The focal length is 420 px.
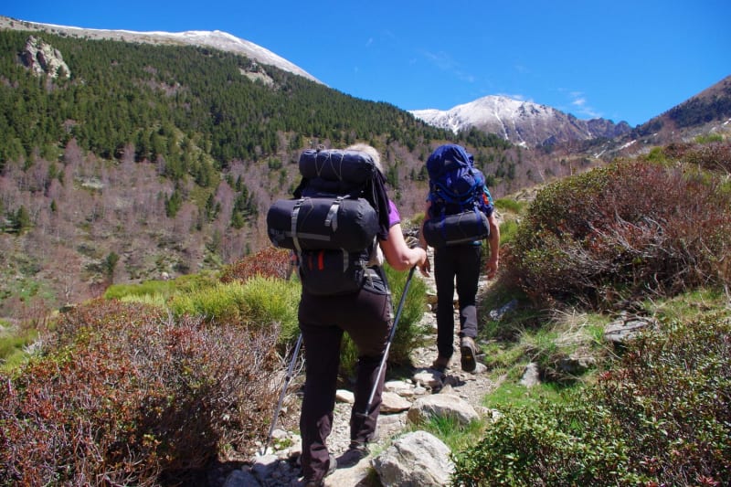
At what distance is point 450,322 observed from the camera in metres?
3.67

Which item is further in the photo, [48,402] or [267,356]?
[267,356]

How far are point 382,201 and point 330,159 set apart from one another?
0.33 metres

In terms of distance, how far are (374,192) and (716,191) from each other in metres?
4.69

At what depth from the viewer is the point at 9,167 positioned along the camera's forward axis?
73.9m

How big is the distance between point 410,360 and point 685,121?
83411mm

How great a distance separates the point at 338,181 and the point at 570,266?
3084mm

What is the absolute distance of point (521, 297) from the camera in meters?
5.10

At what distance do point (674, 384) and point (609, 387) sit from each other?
0.25 meters

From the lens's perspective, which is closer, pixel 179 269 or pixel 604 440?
pixel 604 440

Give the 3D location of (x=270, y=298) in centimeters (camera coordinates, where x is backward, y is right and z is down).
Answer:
(-429, -96, 56)

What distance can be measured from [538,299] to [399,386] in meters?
2.06

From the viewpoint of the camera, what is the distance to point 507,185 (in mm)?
64188

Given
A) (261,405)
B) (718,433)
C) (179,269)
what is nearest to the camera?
(718,433)

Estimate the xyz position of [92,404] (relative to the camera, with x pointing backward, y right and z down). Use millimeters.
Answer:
(-2125, -1375, 810)

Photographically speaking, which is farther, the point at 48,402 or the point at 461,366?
the point at 461,366

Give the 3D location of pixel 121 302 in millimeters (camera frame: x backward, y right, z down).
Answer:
(-5297, -3071, 746)

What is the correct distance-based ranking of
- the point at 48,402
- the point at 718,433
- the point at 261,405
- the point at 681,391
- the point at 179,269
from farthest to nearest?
the point at 179,269
the point at 261,405
the point at 48,402
the point at 681,391
the point at 718,433

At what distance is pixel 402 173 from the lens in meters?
78.8

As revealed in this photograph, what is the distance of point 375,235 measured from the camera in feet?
6.54

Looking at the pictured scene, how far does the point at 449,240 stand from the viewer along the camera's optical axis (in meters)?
3.32

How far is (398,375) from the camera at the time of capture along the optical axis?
389 centimetres

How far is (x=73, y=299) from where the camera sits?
4647 cm
